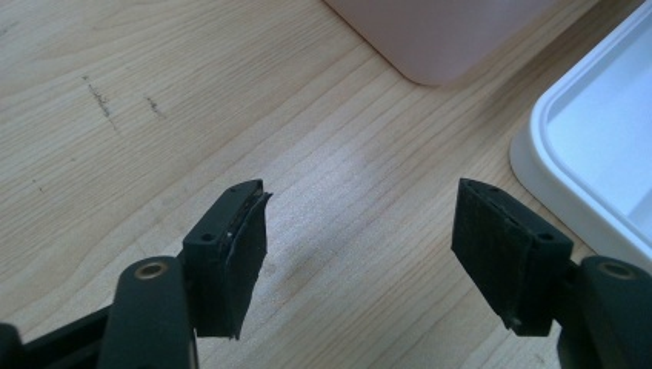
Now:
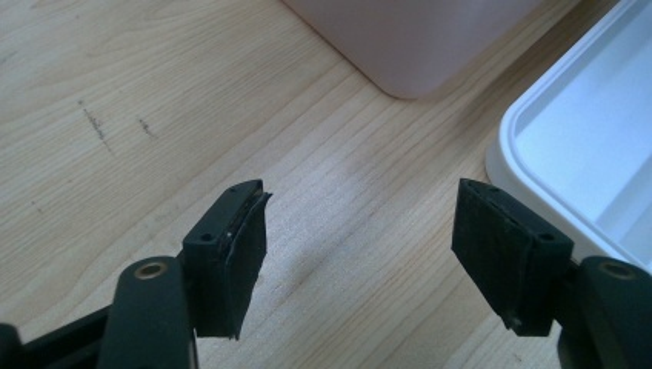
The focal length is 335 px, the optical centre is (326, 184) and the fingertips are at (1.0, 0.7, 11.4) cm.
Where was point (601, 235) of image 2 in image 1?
[632, 229]
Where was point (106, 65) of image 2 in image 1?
[113, 39]
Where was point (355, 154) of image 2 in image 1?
[374, 141]
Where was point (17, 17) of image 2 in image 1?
out of view
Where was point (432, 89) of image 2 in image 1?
[456, 76]
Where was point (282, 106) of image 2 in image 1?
[298, 89]
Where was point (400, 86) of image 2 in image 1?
[423, 72]
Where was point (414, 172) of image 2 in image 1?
[435, 162]
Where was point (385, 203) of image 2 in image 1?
[404, 193]
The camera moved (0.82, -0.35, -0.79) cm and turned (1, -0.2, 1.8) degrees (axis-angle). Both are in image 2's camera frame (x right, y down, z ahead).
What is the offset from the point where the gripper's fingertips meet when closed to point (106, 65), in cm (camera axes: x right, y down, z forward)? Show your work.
In image 1: (113, 39)
Lens distortion: small
Corrected for the turn = (113, 39) rotated by (-1, 0.2, -1.8) degrees = (112, 53)
Disparity in y = 53 - 65 = -12 px
Pixels from centre = 53 - 184 = -131 px
Depth = (focal length · move down - pixels from centre · move ahead) / disparity = (335 · (-0.35) - (-131) · (-0.79)) / (-12) = (-117.25 - 103.49) / (-12) = -220.74 / (-12) = 18.4 cm
Right of the camera = (x - centre x) · depth / focal length = (106 - 326) · 18.4 / 335 = -12.1 cm
Down from the camera = (y - centre y) · depth / focal length = (65 - 184) · 18.4 / 335 = -6.5 cm
From the fingertips = (right, down, depth) - fingertips = (-12.1, -6.5, 18.4) - (1.0, 0.7, 11.4) = (-13.1, -7.2, 7.0) cm
Between the fingers? no
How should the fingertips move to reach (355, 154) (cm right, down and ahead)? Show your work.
In image 1: (374, 141)
Lens distortion: small
Corrected for the turn = (374, 141) rotated by (-1, 0.2, -1.8) degrees = (374, 145)
Disparity in x = 374 - 355 = 19 px
Pixels from centre = 374 - 326 = 48 px
Depth = (focal length · move right - pixels from centre · move ahead) / disparity = (335 · 0.82 - 48 · (-0.79)) / 19 = (274.7 - (-37.92)) / 19 = 312.62 / 19 = 16.5 cm
Right of the camera = (x - centre x) · depth / focal length = (355 - 326) · 16.5 / 335 = 1.4 cm
Down from the camera = (y - centre y) · depth / focal length = (154 - 184) · 16.5 / 335 = -1.5 cm
From the fingertips = (right, down, depth) - fingertips = (1.4, -1.5, 16.5) - (1.0, 0.7, 11.4) = (0.4, -2.2, 5.1) cm
Between the fingers? no
